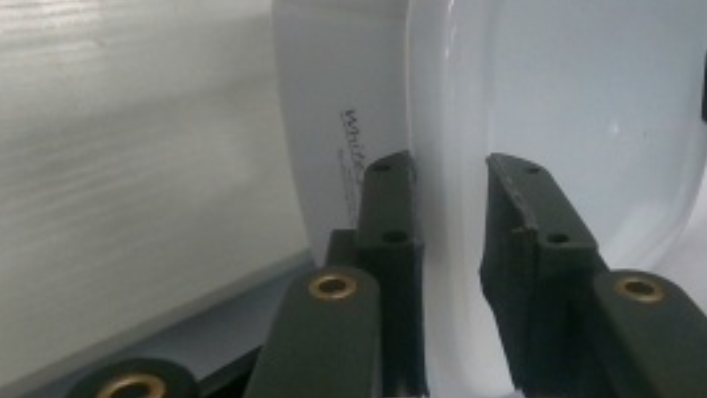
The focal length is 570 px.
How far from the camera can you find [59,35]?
19.2cm

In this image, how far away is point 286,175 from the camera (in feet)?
0.601

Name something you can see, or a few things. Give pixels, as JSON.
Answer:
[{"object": "container", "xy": [542, 98]}]

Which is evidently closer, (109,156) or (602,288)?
(602,288)

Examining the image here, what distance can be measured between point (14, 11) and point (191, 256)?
0.103 metres

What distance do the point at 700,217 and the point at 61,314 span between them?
0.864ft

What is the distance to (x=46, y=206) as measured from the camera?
6.16 inches

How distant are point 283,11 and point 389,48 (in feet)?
0.128

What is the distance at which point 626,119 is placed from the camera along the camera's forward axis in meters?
0.161

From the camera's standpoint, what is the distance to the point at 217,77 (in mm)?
200

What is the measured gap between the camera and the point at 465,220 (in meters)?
0.110

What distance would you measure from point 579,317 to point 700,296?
19.4 centimetres

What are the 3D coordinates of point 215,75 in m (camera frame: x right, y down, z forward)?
(-0.046, -0.042, 0.200)

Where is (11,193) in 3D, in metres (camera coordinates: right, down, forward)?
(-0.087, -0.001, 0.156)

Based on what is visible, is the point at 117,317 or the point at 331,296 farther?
the point at 117,317

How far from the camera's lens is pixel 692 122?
0.174 meters

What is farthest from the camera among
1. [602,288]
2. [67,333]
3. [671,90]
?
[671,90]

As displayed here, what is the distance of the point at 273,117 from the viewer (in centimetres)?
19.6
